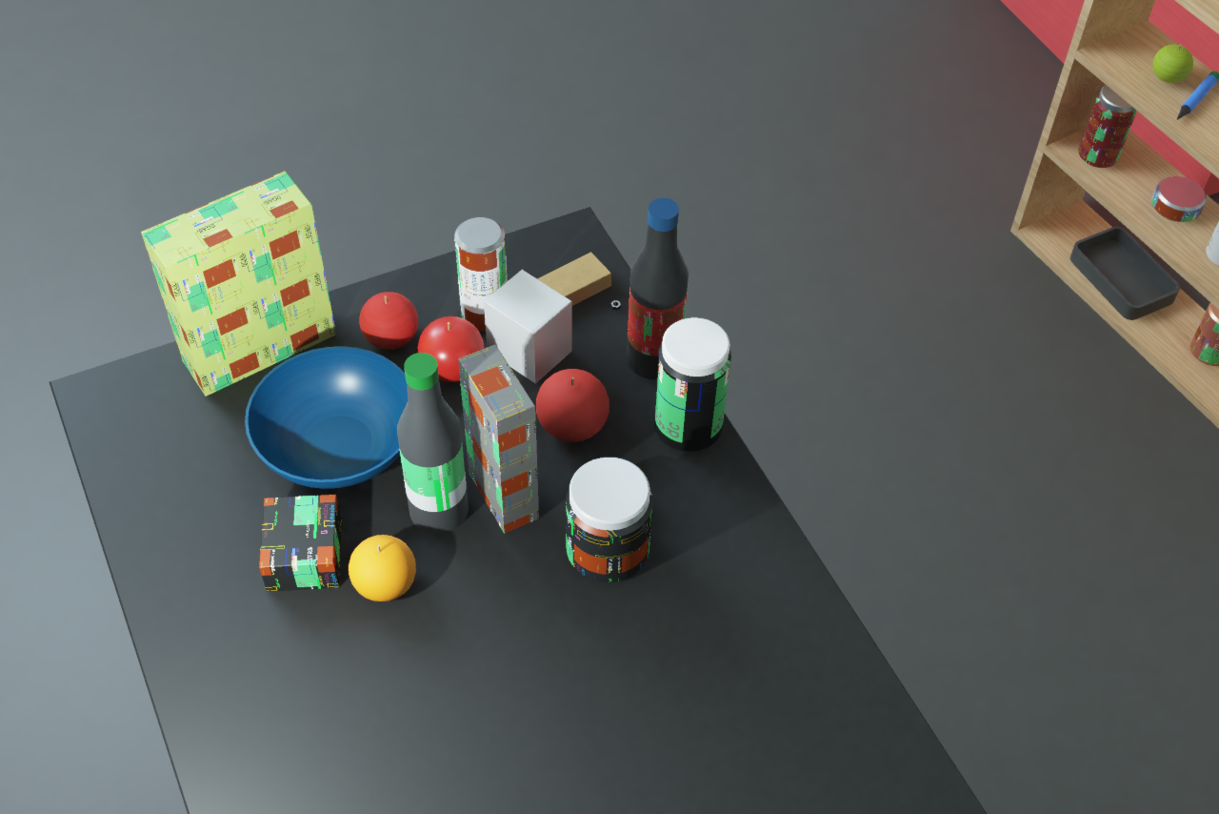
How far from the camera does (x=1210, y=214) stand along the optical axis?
103.68 inches

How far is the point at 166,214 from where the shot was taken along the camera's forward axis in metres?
2.910

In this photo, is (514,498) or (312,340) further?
(312,340)

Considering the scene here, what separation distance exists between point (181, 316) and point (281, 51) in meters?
1.824

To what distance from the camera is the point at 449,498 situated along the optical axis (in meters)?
1.488

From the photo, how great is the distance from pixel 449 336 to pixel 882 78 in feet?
6.094

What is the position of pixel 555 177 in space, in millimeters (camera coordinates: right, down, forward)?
(-106, -451, 2992)

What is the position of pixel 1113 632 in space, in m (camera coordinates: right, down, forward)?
(0.793, 0.354, 2.388)

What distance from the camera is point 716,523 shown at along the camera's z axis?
154.5 centimetres

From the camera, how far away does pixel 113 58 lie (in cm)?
318.7

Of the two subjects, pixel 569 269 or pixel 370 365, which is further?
pixel 569 269

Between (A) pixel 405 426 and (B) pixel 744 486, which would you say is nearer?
(A) pixel 405 426

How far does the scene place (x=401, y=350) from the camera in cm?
167.7

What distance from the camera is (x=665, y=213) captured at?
149.0 cm

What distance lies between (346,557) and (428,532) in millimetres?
85

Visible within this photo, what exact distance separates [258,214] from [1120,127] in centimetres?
167.7

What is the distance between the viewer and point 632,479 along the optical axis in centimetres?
144.6
